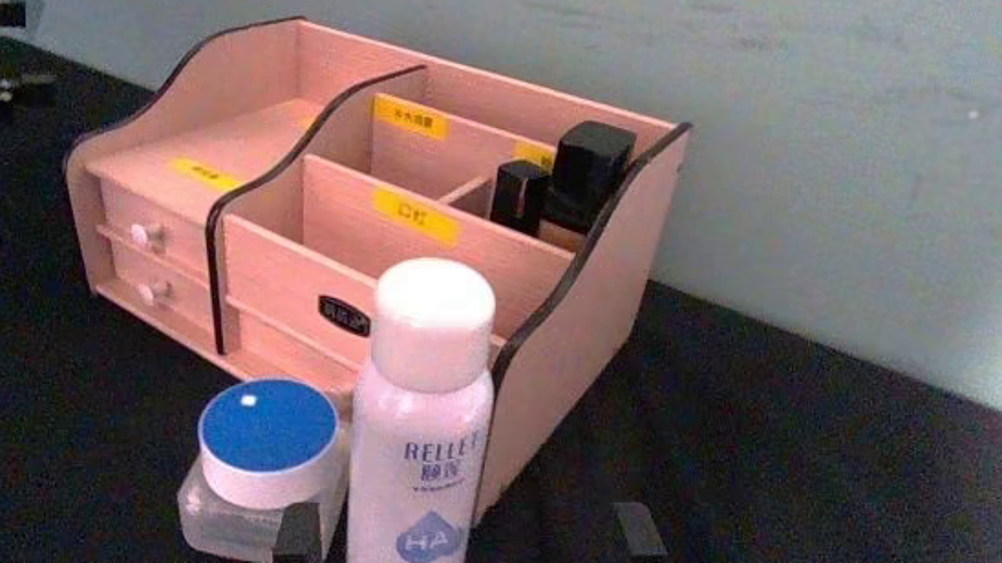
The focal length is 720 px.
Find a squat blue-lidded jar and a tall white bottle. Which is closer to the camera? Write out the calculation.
Squat blue-lidded jar: at (269, 448), depth ≈ 27.0 cm
Tall white bottle: at (423, 445), depth ≈ 21.2 cm
Comparison: 21.2 < 27.0
Closer to the camera: tall white bottle
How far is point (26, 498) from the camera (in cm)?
30.8
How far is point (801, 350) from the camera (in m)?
0.451
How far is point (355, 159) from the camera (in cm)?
41.8
